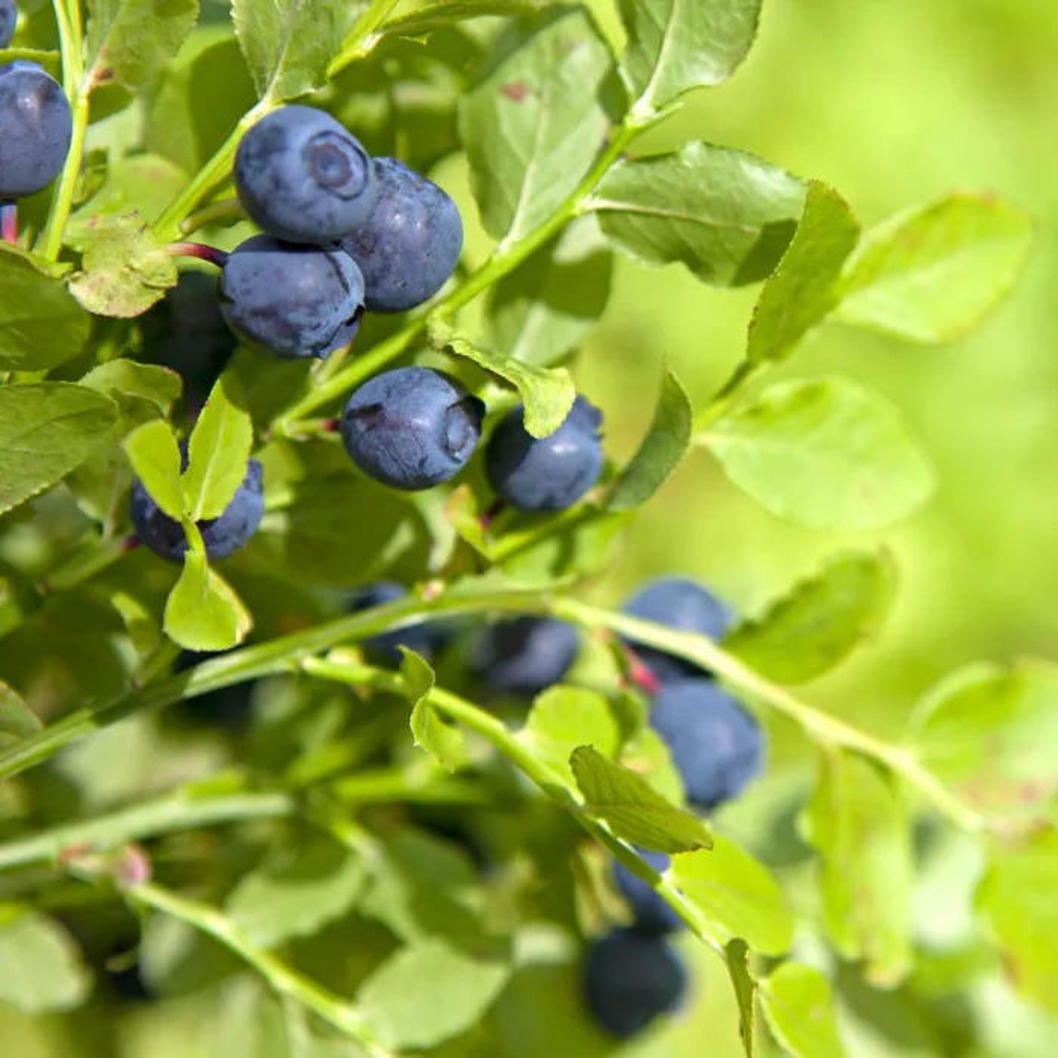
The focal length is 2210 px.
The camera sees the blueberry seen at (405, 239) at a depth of 4.4 inches.
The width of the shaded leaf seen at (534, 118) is 0.3 inches.
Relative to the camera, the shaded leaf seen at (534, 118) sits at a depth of 5.0 inches.
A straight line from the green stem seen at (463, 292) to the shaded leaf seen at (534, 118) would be 0.6 inches long.
